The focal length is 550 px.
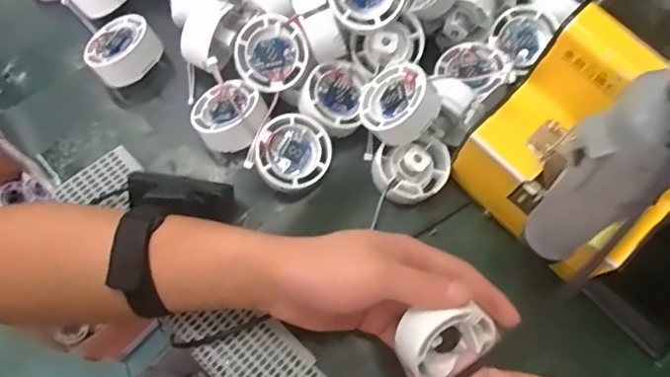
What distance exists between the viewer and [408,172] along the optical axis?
411 mm

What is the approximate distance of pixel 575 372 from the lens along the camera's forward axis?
1.297 feet

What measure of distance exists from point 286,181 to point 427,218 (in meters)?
0.113

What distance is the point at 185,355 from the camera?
56.2 centimetres

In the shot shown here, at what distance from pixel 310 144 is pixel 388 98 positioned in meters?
0.066

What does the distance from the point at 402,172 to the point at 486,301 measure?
125 mm

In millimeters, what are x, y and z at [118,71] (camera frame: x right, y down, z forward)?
(-166, -89, 423)

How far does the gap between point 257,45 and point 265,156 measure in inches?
3.33

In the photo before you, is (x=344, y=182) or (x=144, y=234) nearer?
(x=144, y=234)

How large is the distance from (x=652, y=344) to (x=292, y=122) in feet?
0.994

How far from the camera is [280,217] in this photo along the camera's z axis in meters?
0.419

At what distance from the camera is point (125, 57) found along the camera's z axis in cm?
42.1

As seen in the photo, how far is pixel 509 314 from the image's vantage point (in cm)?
32.9

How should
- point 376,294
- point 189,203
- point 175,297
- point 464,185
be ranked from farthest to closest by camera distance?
point 464,185 > point 189,203 > point 175,297 > point 376,294

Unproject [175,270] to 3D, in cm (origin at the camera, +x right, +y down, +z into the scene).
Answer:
(-9.7, 5.0, 33.7)

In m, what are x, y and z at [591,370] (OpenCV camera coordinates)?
(0.183, 0.130, 0.395)

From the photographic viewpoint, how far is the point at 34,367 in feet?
3.736

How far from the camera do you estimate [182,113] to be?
0.446 meters

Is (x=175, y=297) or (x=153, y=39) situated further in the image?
(x=153, y=39)

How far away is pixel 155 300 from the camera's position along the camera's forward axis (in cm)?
34.9

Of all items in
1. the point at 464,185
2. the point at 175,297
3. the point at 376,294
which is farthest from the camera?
the point at 464,185

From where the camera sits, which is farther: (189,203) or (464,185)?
(464,185)

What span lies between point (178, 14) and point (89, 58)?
76 millimetres
